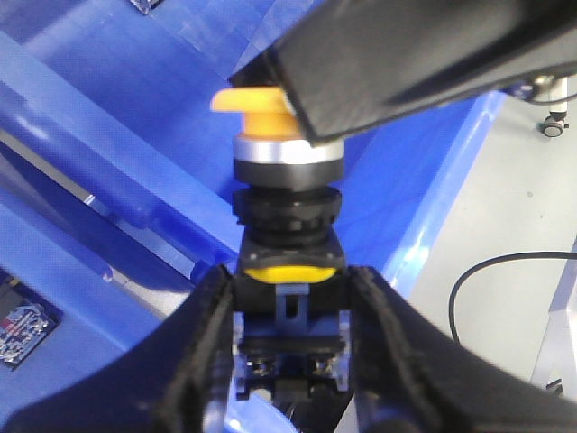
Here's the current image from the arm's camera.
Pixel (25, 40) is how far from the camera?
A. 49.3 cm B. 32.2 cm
B
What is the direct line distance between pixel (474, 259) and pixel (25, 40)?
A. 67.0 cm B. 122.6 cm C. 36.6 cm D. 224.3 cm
B
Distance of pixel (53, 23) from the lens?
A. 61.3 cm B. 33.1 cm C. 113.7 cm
B
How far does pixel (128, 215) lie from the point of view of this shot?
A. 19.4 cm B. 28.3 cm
A
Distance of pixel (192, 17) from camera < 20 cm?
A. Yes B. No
B
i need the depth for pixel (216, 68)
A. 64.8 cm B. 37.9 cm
B
